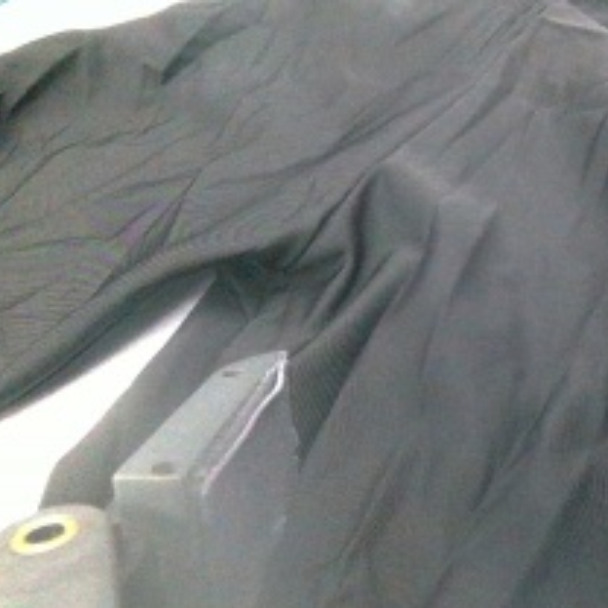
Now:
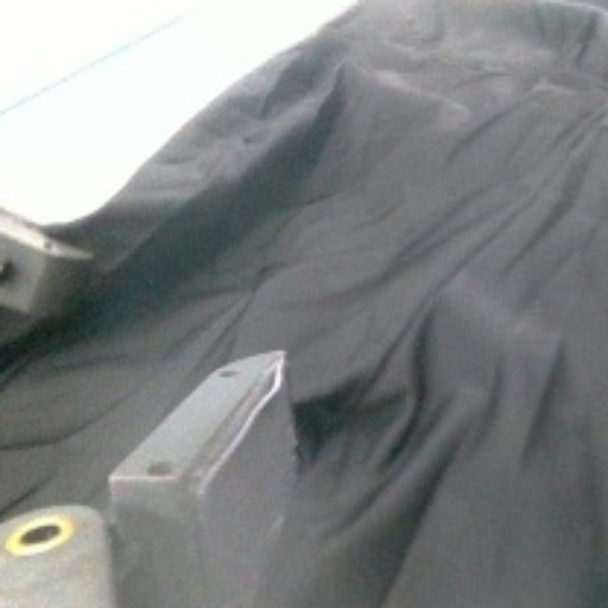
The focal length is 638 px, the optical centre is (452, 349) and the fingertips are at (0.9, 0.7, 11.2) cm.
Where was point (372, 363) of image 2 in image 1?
[311, 225]
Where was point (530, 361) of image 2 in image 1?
[465, 225]
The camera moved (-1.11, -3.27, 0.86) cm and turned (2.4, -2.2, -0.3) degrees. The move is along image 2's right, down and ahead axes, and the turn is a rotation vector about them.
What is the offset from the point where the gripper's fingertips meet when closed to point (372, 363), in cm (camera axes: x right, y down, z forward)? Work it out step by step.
In image 1: (311, 225)
Lens distortion: small
Corrected for the turn = (311, 225) rotated by (-2.4, 2.2, 0.3) degrees = (338, 253)
Parallax in y = 253 - 363 = -110 px
Pixels from centre = 253 - 349 = -96 px
Depth = (focal length * move down - pixels from centre * move ahead) / parallax = (638 * (-3.27) - (-96) * 0.86) / (-110) = (-2086.26 - (-82.56)) / (-110) = -2003.7 / (-110) = 18.2 cm
Right of the camera = (x - centre x) * depth / focal length = (372 - 452) * 18.2 / 638 = -2.3 cm
Down from the camera = (y - centre y) * depth / focal length = (363 - 349) * 18.2 / 638 = 0.4 cm
Offset = (right, down, depth) - fingertips = (-2.3, 0.4, 18.2) - (0.9, 0.7, 11.2) = (-3.2, -0.3, 7.0) cm
Between the fingers? no
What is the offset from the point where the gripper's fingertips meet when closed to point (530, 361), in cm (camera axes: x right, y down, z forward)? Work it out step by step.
In image 1: (465, 225)
Lens distortion: small
Corrected for the turn = (465, 225) rotated by (-2.4, 2.2, 0.3) degrees = (490, 252)
Parallax in y = 252 - 361 = -109 px
Pixels from centre = 252 - 349 = -97 px
Depth = (focal length * move down - pixels from centre * move ahead) / parallax = (638 * (-3.27) - (-97) * 0.86) / (-109) = (-2086.26 - (-83.42)) / (-109) = -2002.84 / (-109) = 18.4 cm
Right of the camera = (x - centre x) * depth / focal length = (530 - 452) * 18.4 / 638 = 2.2 cm
Down from the camera = (y - centre y) * depth / focal length = (361 - 349) * 18.4 / 638 = 0.3 cm
Offset = (right, down, depth) - fingertips = (2.2, 0.3, 18.4) - (0.9, 0.7, 11.2) = (1.3, -0.4, 7.2) cm
Between the fingers? no
